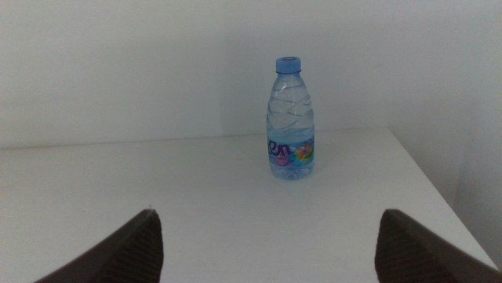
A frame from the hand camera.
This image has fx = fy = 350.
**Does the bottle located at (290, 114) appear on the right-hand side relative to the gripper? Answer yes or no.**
yes

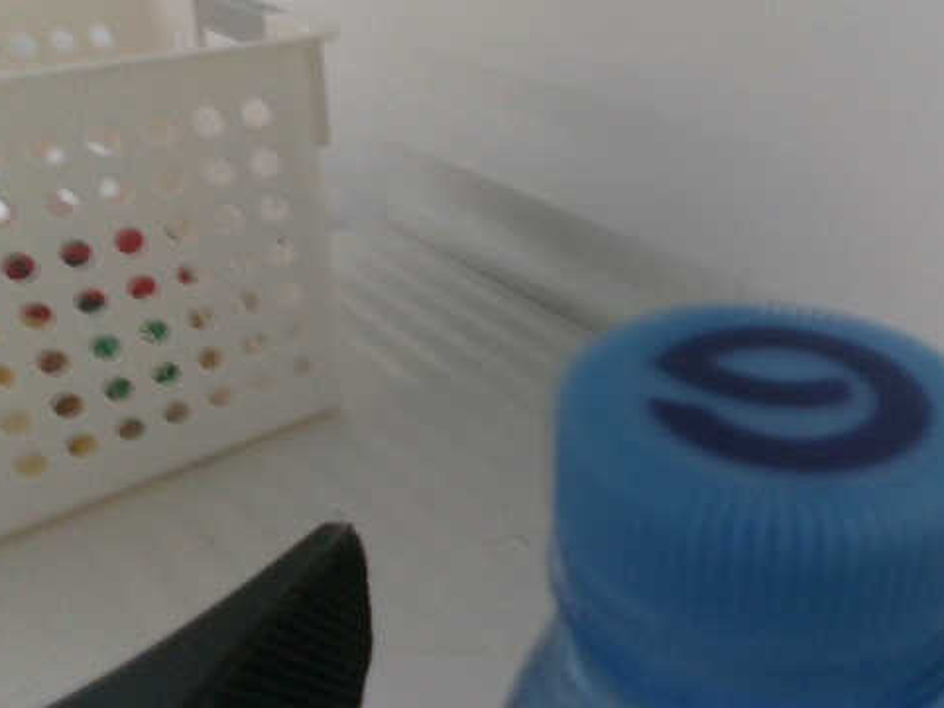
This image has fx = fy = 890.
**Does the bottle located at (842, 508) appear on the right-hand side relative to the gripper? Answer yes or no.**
yes

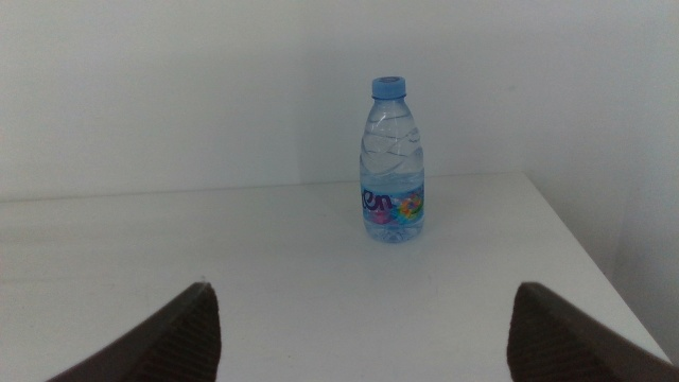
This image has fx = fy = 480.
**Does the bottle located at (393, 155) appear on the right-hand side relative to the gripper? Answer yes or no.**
yes

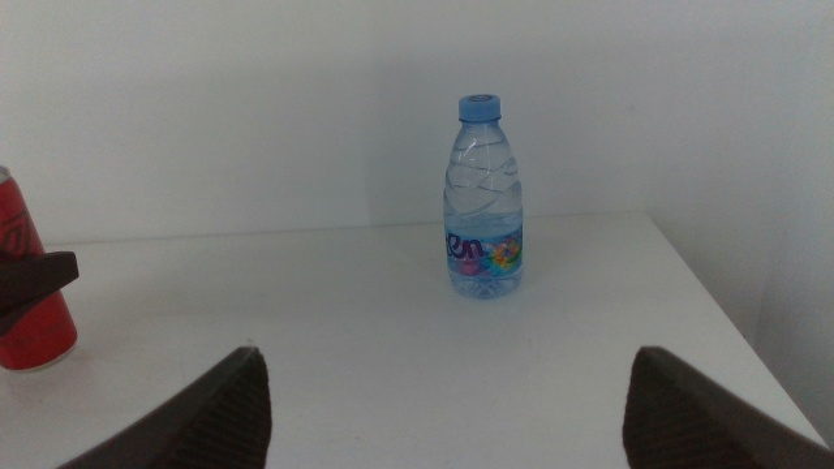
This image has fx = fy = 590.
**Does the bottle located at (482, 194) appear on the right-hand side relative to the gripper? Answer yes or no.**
yes

